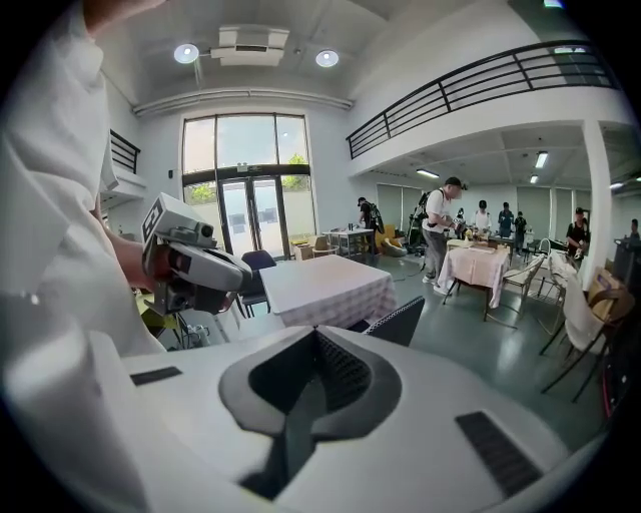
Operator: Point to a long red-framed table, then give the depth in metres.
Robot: not in frame
Operator: Can you see the table? Yes or no?
Robot: yes
